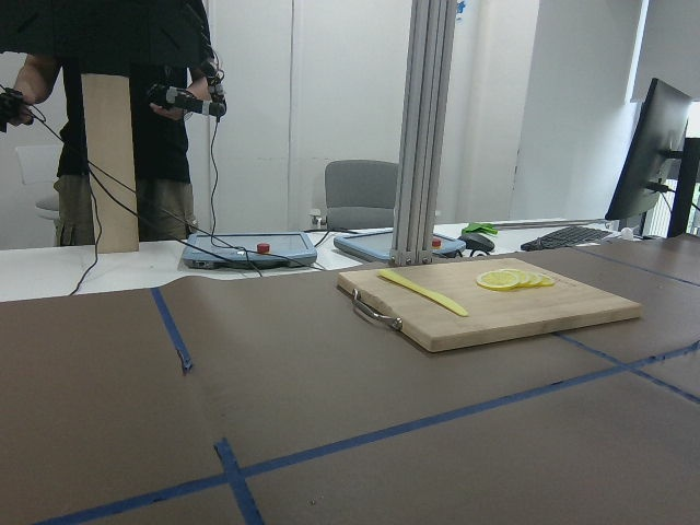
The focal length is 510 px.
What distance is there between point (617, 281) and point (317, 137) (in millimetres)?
2147

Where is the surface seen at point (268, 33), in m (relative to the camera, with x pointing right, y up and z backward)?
(-0.400, 1.131, -2.477)

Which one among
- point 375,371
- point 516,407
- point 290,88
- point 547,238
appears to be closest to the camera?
point 516,407

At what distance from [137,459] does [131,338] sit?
205 mm

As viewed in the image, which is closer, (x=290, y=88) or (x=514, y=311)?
(x=514, y=311)

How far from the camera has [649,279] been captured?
83.9 centimetres

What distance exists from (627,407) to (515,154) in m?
2.374

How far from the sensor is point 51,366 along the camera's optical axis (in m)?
0.455

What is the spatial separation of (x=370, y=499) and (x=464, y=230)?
134.4 cm

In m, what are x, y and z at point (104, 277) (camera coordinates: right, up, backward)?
(-0.494, -0.024, -1.021)

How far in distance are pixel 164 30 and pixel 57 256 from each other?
0.564 metres

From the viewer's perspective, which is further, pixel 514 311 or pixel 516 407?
pixel 514 311

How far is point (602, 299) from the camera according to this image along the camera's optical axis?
671 millimetres

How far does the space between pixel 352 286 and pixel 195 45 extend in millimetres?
837

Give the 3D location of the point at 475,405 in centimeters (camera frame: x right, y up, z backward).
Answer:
(10.6, -11.9, -43.1)

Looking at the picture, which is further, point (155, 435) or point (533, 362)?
point (533, 362)

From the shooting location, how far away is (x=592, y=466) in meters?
0.360

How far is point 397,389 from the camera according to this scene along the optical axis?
449 millimetres

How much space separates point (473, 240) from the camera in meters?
1.410

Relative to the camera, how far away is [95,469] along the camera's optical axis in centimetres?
33.0

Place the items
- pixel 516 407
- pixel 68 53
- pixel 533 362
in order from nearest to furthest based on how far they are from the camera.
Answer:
pixel 516 407, pixel 533 362, pixel 68 53

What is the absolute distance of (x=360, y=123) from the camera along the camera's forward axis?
2.849 metres

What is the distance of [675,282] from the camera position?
2.730 ft
